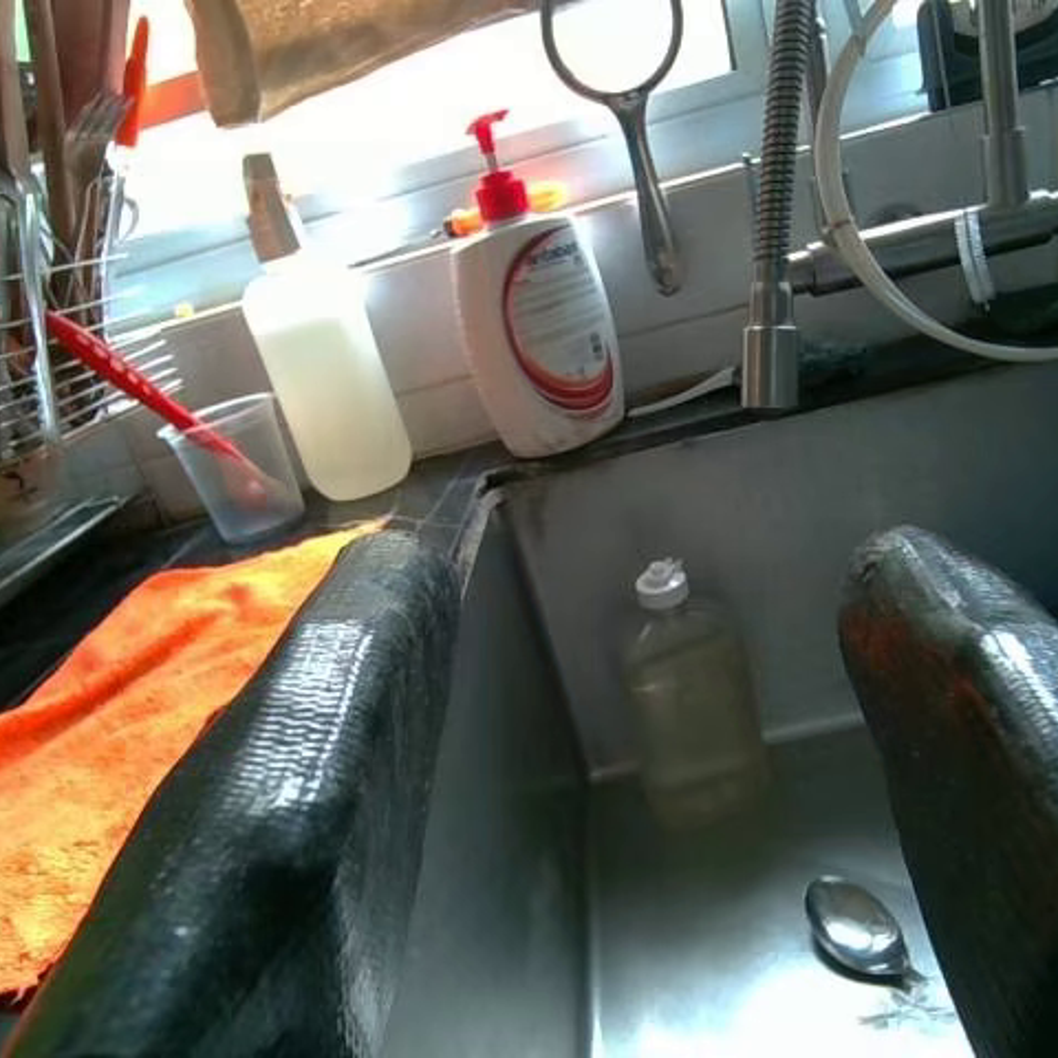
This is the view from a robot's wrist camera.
1. How wide does the spoon measure in millimeters?
41 mm wide.
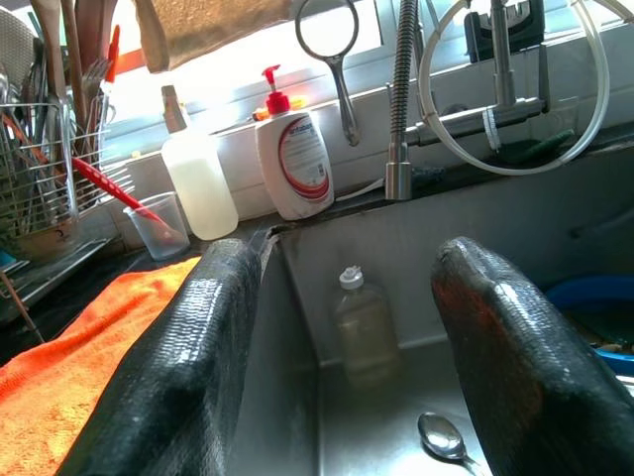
2. How wide does the small bottle measure in millimeters?
75 mm wide.
